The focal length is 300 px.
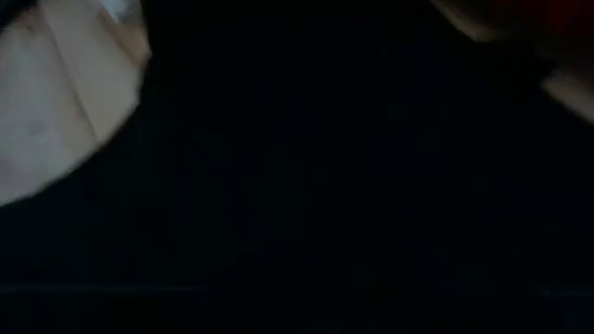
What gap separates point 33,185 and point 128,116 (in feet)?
0.440

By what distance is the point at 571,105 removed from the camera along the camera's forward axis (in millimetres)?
189

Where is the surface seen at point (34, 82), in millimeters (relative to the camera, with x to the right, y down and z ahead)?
(-333, -109, 375)

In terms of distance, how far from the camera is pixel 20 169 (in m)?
0.331

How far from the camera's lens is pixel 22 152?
339 mm

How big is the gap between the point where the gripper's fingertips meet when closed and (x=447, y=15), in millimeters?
211

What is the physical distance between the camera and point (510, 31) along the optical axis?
0.698ft

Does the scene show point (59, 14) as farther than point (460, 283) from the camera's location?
Yes

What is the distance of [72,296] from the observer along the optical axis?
0.115 ft

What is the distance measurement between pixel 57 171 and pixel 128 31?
0.577 feet

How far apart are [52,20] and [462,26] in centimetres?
50.4

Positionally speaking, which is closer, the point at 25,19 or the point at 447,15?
the point at 447,15

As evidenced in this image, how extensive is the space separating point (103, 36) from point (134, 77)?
9.4cm

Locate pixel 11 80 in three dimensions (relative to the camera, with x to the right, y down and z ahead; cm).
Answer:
(-37.8, -11.6, 39.1)

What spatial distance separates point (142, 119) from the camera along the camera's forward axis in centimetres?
28.4

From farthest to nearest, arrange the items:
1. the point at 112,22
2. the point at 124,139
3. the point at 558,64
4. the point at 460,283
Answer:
the point at 112,22 → the point at 124,139 → the point at 558,64 → the point at 460,283

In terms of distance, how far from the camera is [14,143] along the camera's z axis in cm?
34.8

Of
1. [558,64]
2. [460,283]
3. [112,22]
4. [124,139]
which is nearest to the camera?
[460,283]

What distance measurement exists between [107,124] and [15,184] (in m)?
0.128

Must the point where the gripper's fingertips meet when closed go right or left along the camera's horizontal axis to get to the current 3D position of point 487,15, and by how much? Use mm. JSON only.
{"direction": "right", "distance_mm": 127}

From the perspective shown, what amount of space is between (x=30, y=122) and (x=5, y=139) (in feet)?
0.126

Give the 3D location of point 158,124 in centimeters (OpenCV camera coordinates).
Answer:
(-13.0, -4.1, 27.7)

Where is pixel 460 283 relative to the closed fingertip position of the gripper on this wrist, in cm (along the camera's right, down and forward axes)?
(2.2, 0.5, -4.9)

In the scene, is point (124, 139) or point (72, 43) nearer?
point (124, 139)

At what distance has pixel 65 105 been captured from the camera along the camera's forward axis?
342mm

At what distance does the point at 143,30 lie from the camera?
34.0cm

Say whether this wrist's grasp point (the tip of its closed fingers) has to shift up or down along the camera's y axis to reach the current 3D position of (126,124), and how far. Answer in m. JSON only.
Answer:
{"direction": "up", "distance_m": 0.061}
